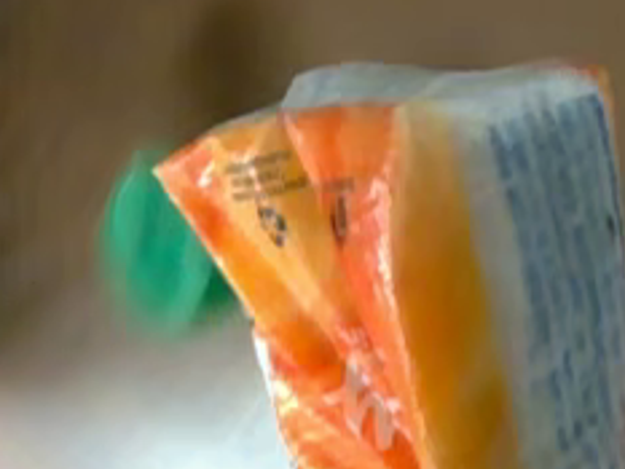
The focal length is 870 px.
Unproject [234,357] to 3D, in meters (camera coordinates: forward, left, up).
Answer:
(0.462, 0.037, -0.063)

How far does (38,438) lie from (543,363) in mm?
581

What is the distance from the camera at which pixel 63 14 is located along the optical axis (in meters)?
0.54

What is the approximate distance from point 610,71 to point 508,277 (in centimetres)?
25.4

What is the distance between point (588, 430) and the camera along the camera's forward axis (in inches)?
2.99

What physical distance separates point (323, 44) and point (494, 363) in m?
0.34

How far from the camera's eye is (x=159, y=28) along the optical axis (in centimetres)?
47.6

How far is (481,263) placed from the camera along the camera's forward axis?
0.226 ft

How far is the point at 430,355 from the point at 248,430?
1.327ft

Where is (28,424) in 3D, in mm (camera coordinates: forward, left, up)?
(614, 179, -124)

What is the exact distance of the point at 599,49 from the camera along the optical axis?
0.30 meters

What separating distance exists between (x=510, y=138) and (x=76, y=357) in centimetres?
52.6

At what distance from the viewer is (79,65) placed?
1.738ft

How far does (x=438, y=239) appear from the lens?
6.8 centimetres

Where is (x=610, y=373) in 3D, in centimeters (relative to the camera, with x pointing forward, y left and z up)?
(7.8, -2.8, -1.3)

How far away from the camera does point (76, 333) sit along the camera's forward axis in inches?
22.20

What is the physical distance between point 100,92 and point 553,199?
1.546ft

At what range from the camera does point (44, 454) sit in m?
0.61
